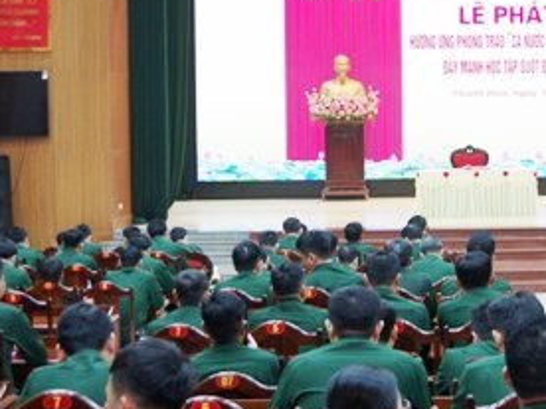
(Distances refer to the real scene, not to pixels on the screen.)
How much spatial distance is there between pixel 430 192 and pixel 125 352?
523 inches

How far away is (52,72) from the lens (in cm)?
1666

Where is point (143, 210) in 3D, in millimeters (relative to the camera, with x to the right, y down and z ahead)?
(-1520, 70, 19322)

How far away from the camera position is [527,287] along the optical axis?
1511 cm

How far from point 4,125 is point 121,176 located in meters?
2.36

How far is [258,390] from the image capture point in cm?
496

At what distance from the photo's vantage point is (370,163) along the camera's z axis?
19.6m

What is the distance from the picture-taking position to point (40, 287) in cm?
844

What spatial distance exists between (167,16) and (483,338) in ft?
45.2

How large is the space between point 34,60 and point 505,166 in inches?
229

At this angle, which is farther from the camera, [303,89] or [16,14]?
[303,89]

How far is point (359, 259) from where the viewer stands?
9.98 metres

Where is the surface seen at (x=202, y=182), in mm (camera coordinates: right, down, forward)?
(-849, -265, 19888)

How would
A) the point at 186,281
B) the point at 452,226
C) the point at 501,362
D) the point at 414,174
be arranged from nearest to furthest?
the point at 501,362
the point at 186,281
the point at 452,226
the point at 414,174

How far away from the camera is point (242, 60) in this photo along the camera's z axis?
64.5ft

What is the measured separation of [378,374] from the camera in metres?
3.42

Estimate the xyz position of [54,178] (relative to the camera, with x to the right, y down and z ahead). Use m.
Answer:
(-2.21, -0.26, 16.74)

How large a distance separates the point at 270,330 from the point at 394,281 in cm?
168

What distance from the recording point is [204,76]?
64.5 ft

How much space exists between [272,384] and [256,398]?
15.1 inches

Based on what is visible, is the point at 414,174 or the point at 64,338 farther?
the point at 414,174

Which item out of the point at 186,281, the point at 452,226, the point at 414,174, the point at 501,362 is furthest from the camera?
the point at 414,174

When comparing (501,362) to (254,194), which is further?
(254,194)
